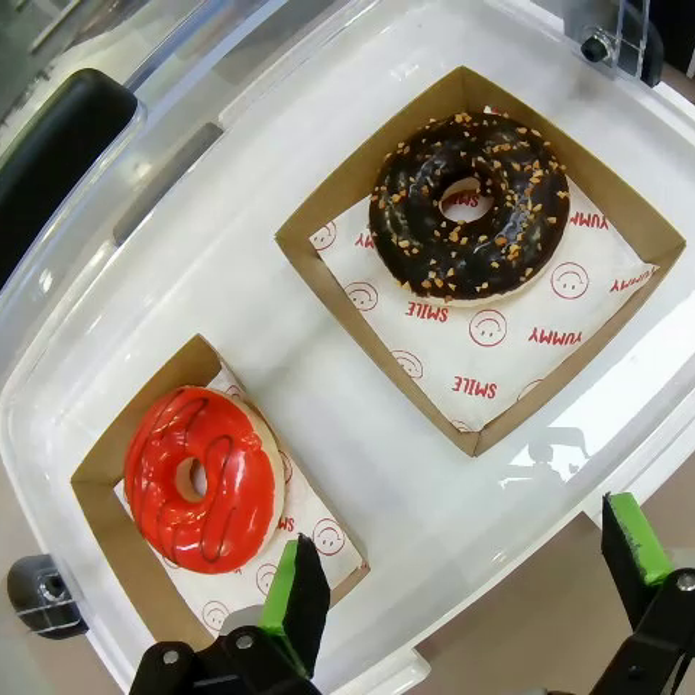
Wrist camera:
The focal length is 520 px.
A grasp on the chocolate donut at x=445, y=259 requires a jaw opening of about 90mm.
The distance from the camera to the cardboard tray at x=464, y=90 comes out to 244mm.
Seen from the camera, the red-glazed donut at x=210, y=535 lies at a depth of 229mm.
The real-world distance between the cardboard tray at x=464, y=90 and the red-glazed donut at x=210, y=535 is approximately 253mm.
